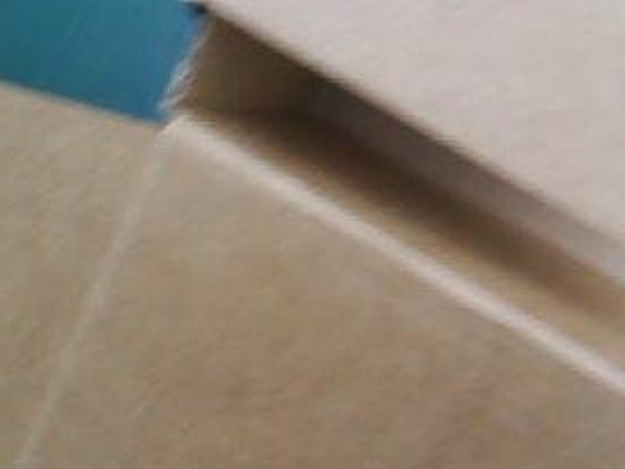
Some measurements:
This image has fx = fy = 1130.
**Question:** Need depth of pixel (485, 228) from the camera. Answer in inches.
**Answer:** 10.5 in

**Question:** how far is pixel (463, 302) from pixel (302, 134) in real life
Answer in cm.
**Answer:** 8.1 cm

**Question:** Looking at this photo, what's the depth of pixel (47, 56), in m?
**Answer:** 0.307 m

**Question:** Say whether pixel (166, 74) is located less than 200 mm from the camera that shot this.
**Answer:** No

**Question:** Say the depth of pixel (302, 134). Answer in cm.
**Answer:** 26.2 cm

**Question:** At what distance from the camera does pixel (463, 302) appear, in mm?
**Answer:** 195 mm

